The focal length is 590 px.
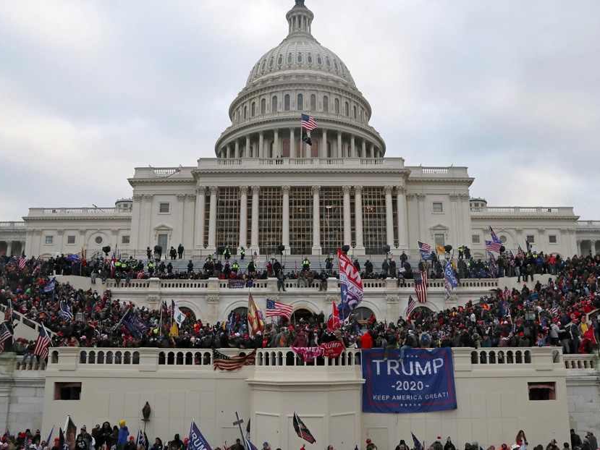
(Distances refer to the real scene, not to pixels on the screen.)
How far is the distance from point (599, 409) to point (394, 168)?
149 ft

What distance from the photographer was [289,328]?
73.4 ft

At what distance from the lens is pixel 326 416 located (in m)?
18.3

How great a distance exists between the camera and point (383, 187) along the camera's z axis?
212ft

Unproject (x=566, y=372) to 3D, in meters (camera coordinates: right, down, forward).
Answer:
(9.45, 5.23, 20.79)

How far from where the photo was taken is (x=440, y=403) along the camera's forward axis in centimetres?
1975

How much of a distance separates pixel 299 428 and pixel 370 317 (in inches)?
800

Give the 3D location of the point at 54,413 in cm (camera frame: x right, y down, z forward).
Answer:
(-820, 630, 1960)

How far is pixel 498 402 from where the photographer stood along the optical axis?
19.8m

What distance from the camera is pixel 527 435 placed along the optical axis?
1950cm

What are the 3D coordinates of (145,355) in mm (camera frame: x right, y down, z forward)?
(-5347, 4510, 20238)

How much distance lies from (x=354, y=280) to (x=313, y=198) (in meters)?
40.1

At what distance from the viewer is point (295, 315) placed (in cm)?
3819

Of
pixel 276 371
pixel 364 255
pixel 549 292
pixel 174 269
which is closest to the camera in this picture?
pixel 276 371

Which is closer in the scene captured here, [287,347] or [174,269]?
[287,347]

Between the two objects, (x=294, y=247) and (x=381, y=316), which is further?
(x=294, y=247)

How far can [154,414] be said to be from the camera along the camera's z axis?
19.8 metres

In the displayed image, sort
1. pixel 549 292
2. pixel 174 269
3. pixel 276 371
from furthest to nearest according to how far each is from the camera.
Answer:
pixel 174 269 → pixel 549 292 → pixel 276 371

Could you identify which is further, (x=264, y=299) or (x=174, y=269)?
(x=174, y=269)

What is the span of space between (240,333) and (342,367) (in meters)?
9.02

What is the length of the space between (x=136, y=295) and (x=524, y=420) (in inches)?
1003

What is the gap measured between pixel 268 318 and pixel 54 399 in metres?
17.2

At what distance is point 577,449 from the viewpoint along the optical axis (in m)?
18.9
